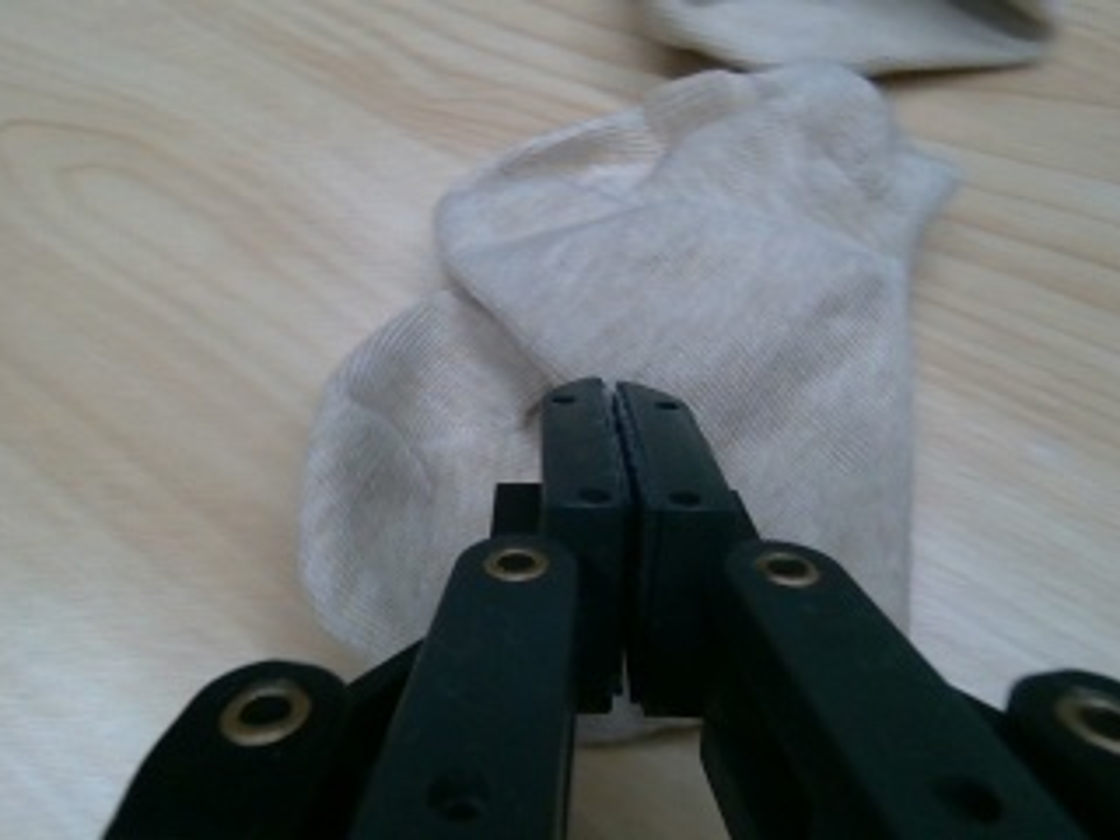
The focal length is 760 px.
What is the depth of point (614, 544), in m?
0.076
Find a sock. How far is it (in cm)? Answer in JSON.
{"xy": [677, 246], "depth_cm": 11.6}
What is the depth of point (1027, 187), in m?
0.145
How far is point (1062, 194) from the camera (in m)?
0.145
